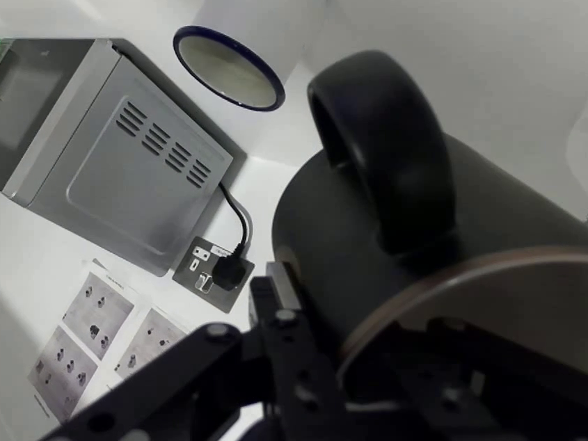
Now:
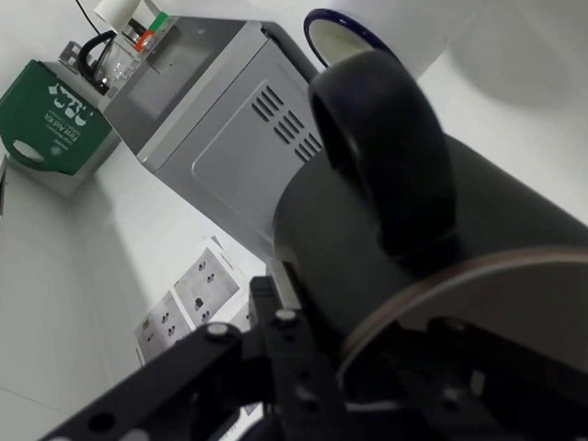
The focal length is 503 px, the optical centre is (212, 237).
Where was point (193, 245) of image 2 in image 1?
[75, 272]
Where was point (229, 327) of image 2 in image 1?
on the gripper
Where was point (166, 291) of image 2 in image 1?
[55, 326]
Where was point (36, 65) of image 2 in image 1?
out of view
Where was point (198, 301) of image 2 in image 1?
[93, 328]
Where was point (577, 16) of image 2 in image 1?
[404, 17]
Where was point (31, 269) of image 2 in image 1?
out of view
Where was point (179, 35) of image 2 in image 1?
[16, 59]
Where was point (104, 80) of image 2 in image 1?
out of view
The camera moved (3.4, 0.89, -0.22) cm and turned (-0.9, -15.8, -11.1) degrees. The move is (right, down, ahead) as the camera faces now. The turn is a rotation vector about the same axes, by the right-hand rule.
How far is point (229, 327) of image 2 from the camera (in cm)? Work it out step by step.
Same point in image 1: it moves with the camera, so can't triangulate
Depth by eye ≈ 12.1 cm
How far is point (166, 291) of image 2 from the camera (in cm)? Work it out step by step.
Same point in image 1: (55, 326)
Lens distortion: small
Corrected for the turn = (55, 326) rotated by (0.9, 15.8, 11.1) degrees = (185, 297)
Disparity in x = 185 − 166 = 19 px
Pixels from centre = 185 − 212 = -27 px
Depth = (focal length × move right − pixels from centre × move ahead) / disparity = (503 × 3.4 − (-27) × (-0.22)) / 19 = (1710.2 − 5.94) / 19 = 1704.26 / 19 = 89.7 cm
